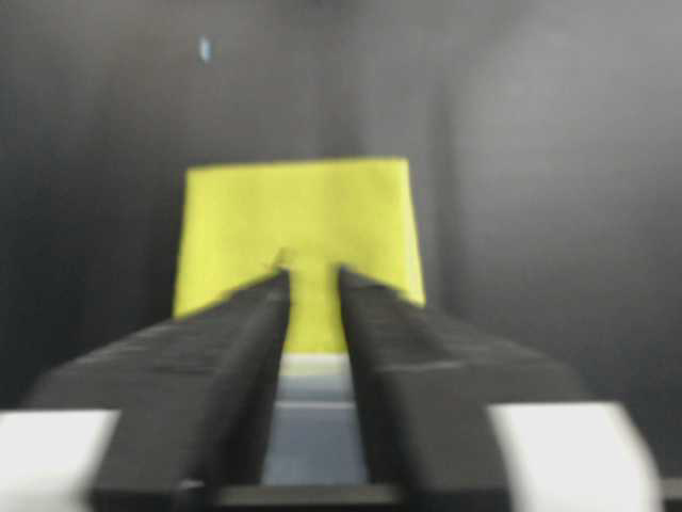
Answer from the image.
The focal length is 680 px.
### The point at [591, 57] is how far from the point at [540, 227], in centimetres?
15.8 centimetres

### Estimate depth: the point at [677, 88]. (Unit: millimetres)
518 millimetres

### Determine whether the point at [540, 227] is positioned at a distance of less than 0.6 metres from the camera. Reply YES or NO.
YES

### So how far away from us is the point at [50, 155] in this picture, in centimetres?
51.4 centimetres

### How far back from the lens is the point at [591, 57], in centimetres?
53.1 centimetres

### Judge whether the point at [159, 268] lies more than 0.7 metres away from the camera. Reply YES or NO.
NO

